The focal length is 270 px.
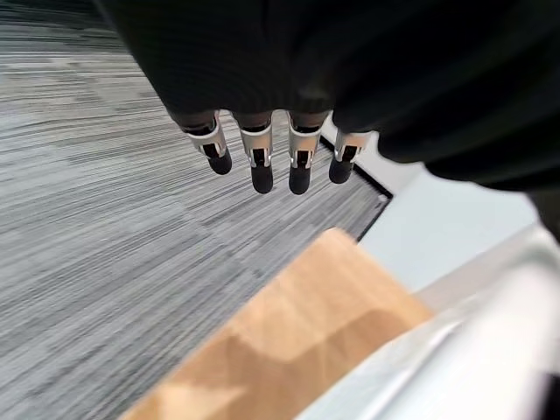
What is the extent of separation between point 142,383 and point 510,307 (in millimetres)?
547

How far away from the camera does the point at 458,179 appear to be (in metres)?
0.081

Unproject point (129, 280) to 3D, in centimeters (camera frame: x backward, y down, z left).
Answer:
(-56.5, 11.4, 32.3)

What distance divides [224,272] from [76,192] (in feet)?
1.275

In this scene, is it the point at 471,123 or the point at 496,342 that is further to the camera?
the point at 496,342

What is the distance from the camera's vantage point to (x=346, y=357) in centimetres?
18.7

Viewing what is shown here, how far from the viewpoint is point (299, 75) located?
2.49 inches

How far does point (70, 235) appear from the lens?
0.568 metres

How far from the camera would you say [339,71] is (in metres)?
0.069

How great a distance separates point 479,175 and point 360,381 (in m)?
0.095

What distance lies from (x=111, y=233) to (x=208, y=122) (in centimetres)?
60.3

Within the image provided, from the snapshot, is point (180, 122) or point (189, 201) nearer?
point (180, 122)

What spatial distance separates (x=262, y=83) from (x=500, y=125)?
5.4 centimetres

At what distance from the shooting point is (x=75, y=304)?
49.6 centimetres

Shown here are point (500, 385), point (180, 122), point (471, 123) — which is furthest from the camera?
point (180, 122)

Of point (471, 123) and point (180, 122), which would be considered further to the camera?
point (180, 122)

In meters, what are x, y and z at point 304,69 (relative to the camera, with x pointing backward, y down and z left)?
(-0.068, -0.039, -0.005)

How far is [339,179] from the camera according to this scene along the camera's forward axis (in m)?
0.181

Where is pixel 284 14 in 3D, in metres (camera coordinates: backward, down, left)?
(-0.047, -0.036, 0.000)

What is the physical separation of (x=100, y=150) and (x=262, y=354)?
782mm

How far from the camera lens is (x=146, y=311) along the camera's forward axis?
54.1 centimetres

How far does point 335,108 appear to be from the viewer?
2.81 inches

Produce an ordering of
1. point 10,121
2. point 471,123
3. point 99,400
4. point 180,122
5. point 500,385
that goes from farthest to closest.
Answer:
point 10,121 > point 99,400 > point 180,122 > point 500,385 > point 471,123
